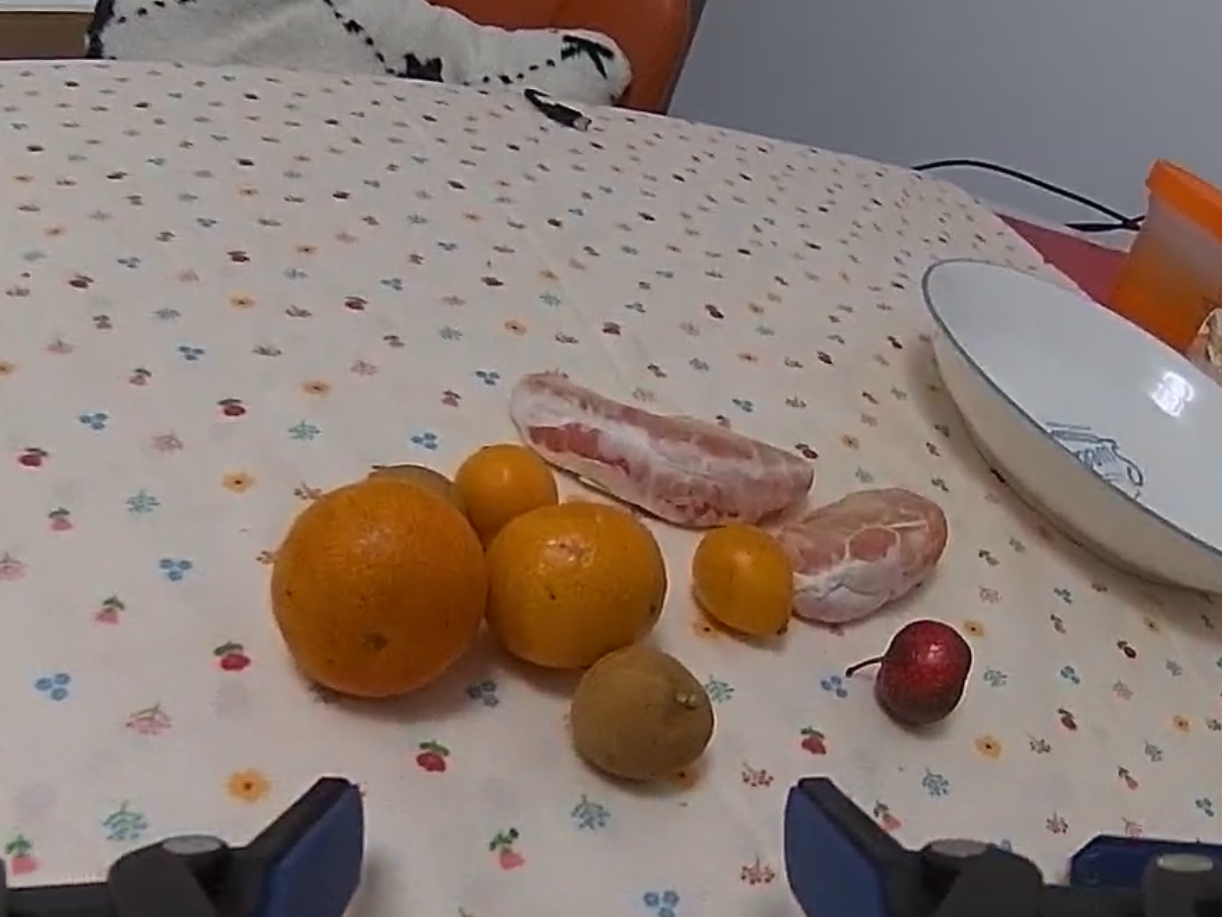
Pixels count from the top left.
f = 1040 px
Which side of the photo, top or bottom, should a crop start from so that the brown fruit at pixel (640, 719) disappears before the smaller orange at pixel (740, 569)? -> Bottom.
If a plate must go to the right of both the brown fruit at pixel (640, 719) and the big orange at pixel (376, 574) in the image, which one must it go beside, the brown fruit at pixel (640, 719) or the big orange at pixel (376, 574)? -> The brown fruit.
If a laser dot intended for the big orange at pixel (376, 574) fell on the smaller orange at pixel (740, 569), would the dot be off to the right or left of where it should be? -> Right.
